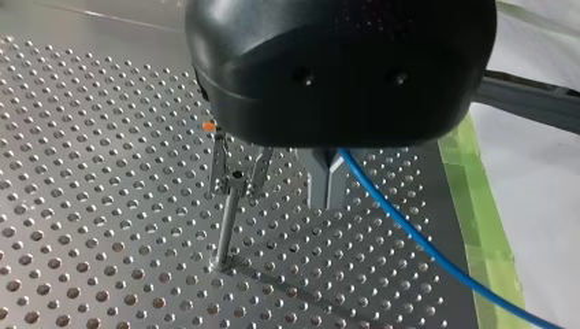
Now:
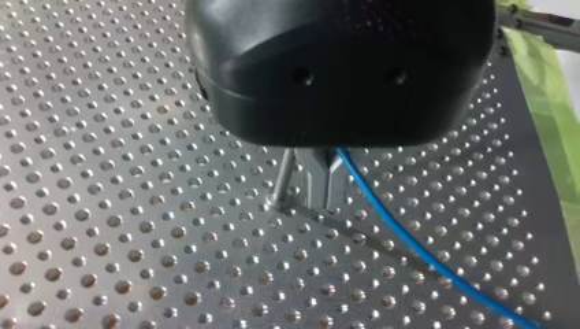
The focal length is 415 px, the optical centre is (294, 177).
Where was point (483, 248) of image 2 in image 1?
[397, 293]
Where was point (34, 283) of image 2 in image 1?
out of view
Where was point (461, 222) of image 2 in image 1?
[379, 270]
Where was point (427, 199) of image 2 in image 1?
[350, 250]
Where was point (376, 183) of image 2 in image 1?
[308, 238]
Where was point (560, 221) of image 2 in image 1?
[463, 263]
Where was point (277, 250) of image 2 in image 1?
[219, 309]
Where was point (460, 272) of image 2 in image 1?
[376, 315]
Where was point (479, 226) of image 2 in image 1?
[394, 273]
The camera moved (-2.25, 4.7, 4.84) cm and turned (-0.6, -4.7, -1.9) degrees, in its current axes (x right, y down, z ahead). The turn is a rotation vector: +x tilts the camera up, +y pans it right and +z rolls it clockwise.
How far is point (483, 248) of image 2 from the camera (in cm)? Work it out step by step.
In image 1: (397, 293)
Lens distortion: small
Corrected for the turn = (397, 293) rotated by (0.6, 4.7, 1.9) degrees = (430, 295)
Parallax in x = 430 - 483 = -53 px
Pixels from centre = 430 - 294 = 136 px
Depth = (focal length * move right - pixels from centre * move ahead) / parallax = (415 * (-2.25) - 136 * 4.84) / (-53) = (-933.75 - 658.24) / (-53) = -1591.99 / (-53) = 30.0 cm
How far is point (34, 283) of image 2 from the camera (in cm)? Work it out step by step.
In image 1: out of view, so can't triangulate
Depth ≈ 23.6 cm
